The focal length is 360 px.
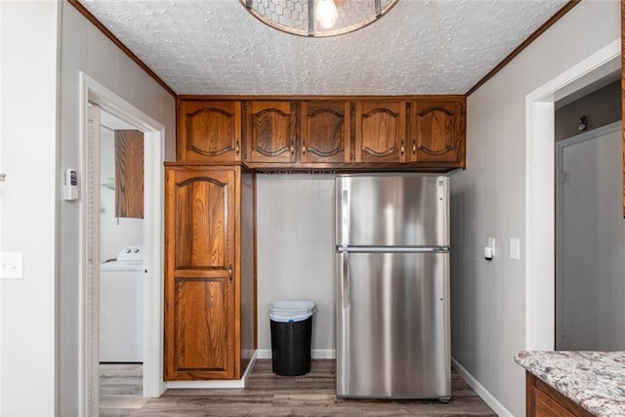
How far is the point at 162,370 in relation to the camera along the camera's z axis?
2.78 meters

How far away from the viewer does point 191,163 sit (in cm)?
278

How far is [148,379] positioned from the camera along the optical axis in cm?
272

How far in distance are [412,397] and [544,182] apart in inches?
68.0

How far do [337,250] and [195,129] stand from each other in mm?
1609

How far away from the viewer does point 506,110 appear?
2.39 meters

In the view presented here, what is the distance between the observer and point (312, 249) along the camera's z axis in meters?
3.57

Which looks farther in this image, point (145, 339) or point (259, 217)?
point (259, 217)

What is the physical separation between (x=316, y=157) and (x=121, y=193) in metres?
1.89

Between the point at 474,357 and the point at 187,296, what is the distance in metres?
2.30

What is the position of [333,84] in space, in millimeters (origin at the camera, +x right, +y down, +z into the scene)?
(163, -961, 2809)

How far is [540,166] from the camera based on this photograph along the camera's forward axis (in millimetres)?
2086

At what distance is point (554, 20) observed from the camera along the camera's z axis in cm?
188

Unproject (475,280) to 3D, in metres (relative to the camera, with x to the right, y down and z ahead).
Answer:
(1.29, 0.57, 2.87)

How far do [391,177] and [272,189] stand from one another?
1347mm

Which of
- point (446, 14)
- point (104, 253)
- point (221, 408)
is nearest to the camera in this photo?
point (446, 14)

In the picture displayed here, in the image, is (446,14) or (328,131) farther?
(328,131)

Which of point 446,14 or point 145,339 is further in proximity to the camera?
point 145,339

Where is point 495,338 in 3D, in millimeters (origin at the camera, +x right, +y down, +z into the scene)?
(1269, 900, 2514)

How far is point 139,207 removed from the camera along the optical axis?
342cm

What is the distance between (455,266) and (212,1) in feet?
9.14

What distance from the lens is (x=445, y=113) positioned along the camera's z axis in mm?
3094

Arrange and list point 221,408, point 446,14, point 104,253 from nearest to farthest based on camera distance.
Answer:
1. point 446,14
2. point 221,408
3. point 104,253
